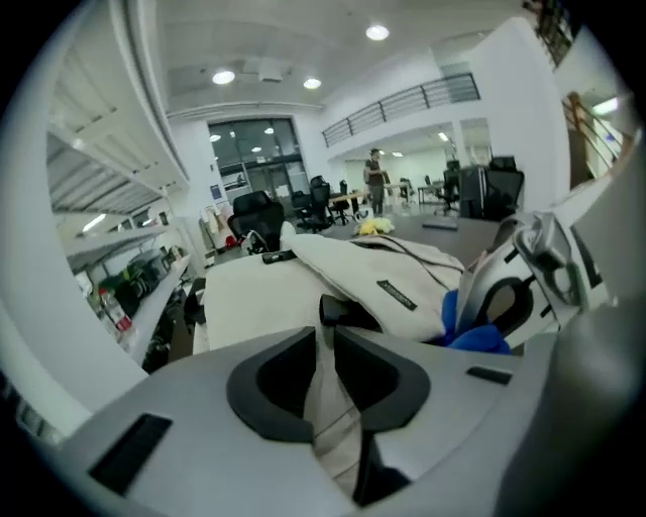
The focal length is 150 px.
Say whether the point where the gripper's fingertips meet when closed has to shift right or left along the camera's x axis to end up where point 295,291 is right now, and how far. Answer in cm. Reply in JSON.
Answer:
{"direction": "left", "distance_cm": 3.6}

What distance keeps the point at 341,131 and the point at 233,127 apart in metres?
4.14

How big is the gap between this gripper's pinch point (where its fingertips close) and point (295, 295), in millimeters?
53

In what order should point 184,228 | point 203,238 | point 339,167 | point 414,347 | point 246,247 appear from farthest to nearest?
point 339,167 > point 203,238 > point 184,228 > point 246,247 > point 414,347

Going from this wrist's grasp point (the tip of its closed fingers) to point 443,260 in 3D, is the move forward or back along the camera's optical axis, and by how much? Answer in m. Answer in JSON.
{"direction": "forward", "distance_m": 0.178}

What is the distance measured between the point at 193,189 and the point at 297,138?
4.40 metres

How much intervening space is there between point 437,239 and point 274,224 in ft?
4.09

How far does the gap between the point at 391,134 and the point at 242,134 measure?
5179mm

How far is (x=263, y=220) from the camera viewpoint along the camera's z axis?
4.288 ft

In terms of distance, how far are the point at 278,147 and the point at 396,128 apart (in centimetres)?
436.1

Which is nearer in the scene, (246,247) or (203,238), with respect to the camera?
(246,247)

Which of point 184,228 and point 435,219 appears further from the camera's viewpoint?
point 184,228

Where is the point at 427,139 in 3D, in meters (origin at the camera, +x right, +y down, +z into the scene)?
(3.671, -3.983, 3.955)

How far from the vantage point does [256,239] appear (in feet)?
3.95

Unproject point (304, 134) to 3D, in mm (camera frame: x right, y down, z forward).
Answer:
(-757, -4921, 5353)

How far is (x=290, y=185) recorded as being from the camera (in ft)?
19.05

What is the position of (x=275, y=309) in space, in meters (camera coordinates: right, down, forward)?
(-0.045, 0.054, 0.137)

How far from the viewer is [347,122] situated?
15.744 feet

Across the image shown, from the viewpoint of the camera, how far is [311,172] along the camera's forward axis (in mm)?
5907

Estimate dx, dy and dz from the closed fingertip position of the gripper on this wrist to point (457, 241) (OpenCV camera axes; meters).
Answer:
(0.484, -0.095, 0.336)

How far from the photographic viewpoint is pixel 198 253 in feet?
13.42

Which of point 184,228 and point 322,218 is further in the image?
point 184,228

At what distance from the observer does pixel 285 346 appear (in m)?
0.07

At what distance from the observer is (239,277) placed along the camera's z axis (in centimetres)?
17.2

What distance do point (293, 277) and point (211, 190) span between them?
18.416 ft

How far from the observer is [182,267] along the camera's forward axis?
121.7 centimetres

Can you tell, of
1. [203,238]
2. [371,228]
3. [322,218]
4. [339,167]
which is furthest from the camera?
[339,167]
